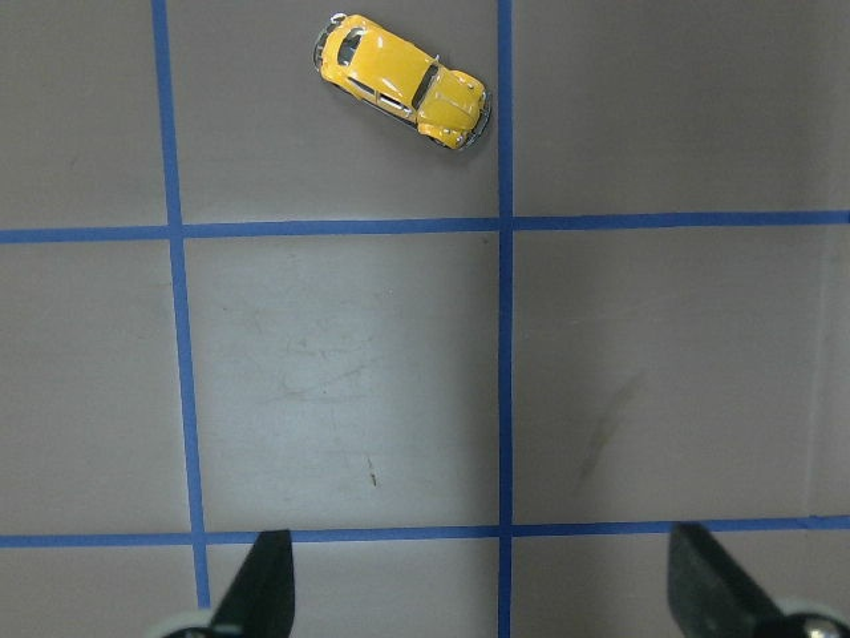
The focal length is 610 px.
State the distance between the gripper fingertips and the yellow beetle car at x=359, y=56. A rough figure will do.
0.35 meters

